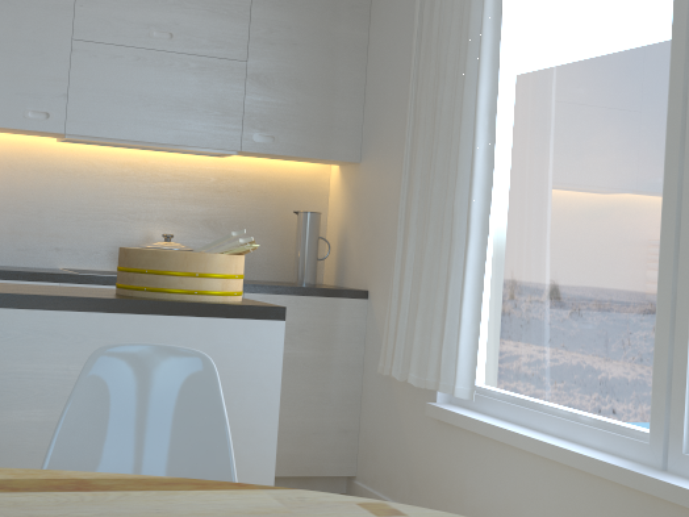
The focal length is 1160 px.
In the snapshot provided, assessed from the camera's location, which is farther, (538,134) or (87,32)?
(87,32)

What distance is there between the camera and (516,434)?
4012mm

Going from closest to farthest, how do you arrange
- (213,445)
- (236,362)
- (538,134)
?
(213,445) → (236,362) → (538,134)

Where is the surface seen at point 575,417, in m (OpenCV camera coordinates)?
(0.77, 0.53, 3.91)

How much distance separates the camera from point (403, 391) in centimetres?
498

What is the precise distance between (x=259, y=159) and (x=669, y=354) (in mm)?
2817

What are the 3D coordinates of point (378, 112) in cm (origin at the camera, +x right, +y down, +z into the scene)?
(16, -68, 540)

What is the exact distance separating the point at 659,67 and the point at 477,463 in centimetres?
161

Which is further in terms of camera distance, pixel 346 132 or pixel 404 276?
pixel 346 132

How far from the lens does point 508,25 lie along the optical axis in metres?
4.50

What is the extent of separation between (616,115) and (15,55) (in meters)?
2.61

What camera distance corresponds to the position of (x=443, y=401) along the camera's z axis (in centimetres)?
469

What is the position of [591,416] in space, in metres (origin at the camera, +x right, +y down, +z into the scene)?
(0.81, 0.51, 3.84)

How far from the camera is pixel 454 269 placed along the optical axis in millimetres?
4390

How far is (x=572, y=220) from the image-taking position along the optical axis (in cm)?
402

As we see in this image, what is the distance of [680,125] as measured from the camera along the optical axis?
3.45 meters

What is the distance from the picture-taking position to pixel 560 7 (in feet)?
13.6

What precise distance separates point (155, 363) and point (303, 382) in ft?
9.50

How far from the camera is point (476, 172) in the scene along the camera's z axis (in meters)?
4.34

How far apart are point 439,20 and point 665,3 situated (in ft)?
4.14

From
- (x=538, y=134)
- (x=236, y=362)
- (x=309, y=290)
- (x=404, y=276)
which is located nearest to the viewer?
(x=236, y=362)

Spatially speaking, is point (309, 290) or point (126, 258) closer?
point (126, 258)

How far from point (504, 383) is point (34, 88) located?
92.7 inches
